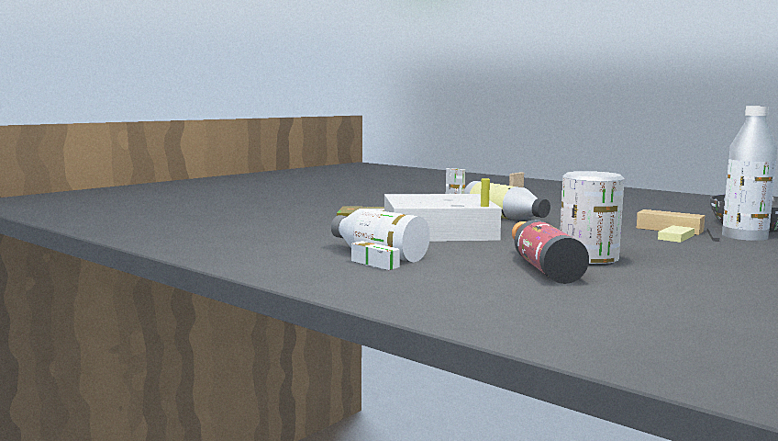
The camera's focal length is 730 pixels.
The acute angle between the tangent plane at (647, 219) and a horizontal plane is 90°.
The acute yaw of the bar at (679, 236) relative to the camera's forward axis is 38°.
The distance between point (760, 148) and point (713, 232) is 13.9 centimeters.
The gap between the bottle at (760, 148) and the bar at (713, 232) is 1.0 centimeters.
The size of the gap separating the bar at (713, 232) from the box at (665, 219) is 0.6 centimeters.
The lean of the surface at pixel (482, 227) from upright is 0°.
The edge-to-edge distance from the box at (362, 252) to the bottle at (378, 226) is 0.5 centimeters.
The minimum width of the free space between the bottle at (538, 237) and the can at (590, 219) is 0.8 centimeters.
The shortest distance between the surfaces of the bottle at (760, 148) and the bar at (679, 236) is 4.5 centimeters.
